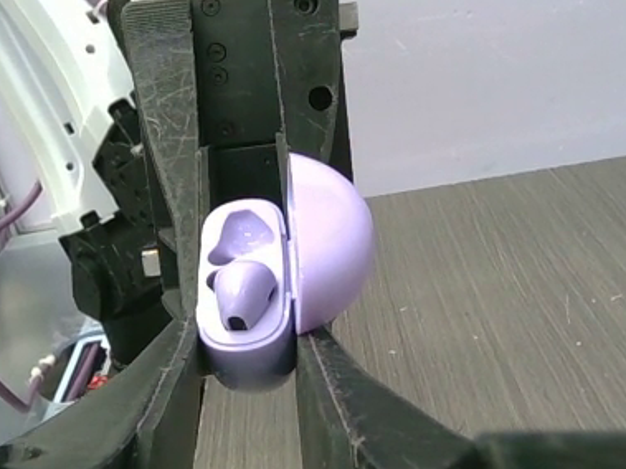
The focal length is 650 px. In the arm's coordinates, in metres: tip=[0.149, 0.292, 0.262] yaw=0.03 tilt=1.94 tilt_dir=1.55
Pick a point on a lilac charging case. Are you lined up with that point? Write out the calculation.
Lilac charging case: at (275, 281)
Going straight down, the gripper lands at: (247, 329)
Gap right in the picture ≈ 0.009 m
Gap up in the picture ≈ -0.003 m
Picture right, in the arm's axes = (cos(yaw), sin(yaw)) = (cos(0.03), sin(0.03)) = (1.000, 0.030)
Picture up, in the arm's axes = (-sin(yaw), cos(yaw)) = (-0.030, 1.000)
Move = gap right * picture right + gap up * picture up = 0.009 * (1.000, 0.030) + (-0.003) * (-0.030, 1.000) = (0.009, -0.003) m
Goal = tip + move = (0.149, 0.292) + (0.009, -0.003) = (0.158, 0.289) m
Distance to move = sqrt(0.009^2 + (-0.003)^2) = 0.009 m
Lined up (within 0.02 m)? 0.009 < 0.02, so yes
